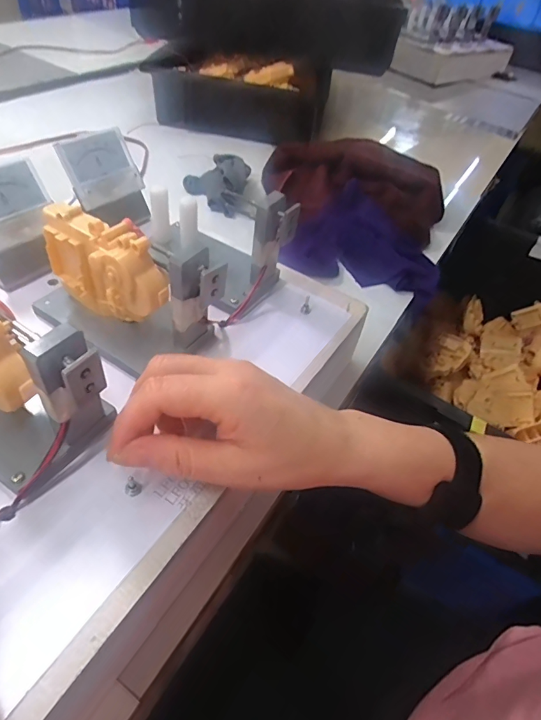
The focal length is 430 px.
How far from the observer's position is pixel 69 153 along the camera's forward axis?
36.3cm

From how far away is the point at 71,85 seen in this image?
0.763 meters

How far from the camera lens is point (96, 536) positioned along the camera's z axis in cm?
23.0

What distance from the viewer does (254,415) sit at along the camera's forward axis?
0.224 meters

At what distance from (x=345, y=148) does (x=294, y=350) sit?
0.451 m

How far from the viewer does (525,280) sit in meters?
0.892

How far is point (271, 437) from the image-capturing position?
8.95 inches

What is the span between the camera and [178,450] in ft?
0.728

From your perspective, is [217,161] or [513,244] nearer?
[217,161]

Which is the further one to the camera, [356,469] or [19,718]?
[356,469]

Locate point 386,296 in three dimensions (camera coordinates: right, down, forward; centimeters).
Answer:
(13.8, -7.6, 51.7)

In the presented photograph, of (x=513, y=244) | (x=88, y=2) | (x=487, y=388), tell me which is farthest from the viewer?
(x=88, y=2)

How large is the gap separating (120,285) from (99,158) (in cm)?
18.2

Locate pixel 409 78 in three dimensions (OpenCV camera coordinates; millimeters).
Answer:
(424, -859, 1323)

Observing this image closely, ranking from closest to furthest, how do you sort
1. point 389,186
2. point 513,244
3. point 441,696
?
point 441,696
point 389,186
point 513,244

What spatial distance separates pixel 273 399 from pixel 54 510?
5.21 inches

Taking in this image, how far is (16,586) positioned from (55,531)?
28mm

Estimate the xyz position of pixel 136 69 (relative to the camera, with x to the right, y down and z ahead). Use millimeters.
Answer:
(-227, -492, 733)

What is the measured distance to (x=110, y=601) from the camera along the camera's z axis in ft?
0.674

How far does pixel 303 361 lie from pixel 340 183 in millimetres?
391

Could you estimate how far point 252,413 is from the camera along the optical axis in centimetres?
22.3

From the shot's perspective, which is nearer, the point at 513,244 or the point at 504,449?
the point at 504,449

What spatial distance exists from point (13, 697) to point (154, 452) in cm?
11.2
